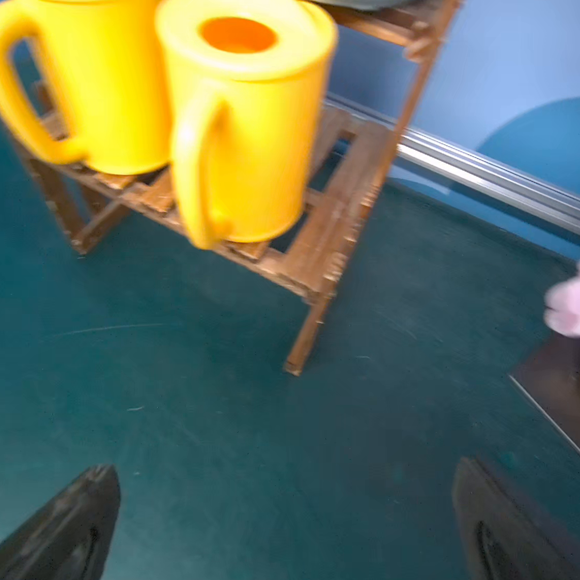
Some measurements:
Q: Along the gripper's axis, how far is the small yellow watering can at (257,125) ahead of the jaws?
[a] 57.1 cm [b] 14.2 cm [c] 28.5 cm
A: [b] 14.2 cm
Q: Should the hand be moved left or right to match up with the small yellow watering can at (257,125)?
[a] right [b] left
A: [b] left
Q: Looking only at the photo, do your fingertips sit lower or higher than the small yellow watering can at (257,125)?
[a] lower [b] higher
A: [a] lower
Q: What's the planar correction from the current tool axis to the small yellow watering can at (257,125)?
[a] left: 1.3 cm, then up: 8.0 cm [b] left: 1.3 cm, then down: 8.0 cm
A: [a] left: 1.3 cm, then up: 8.0 cm
